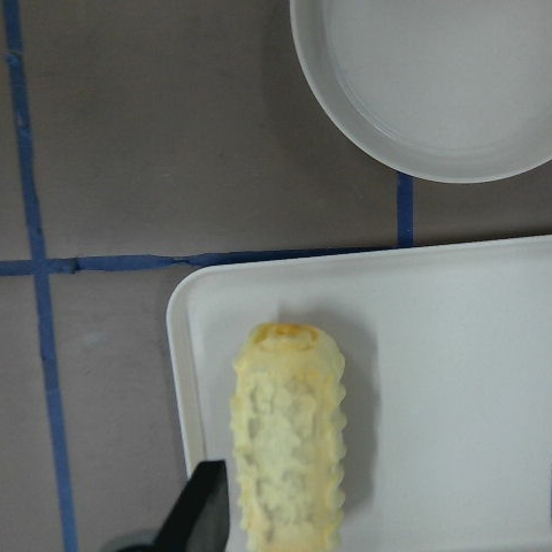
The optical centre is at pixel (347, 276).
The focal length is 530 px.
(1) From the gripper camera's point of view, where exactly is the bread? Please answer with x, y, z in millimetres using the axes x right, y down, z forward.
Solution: (-28, 58, 267)
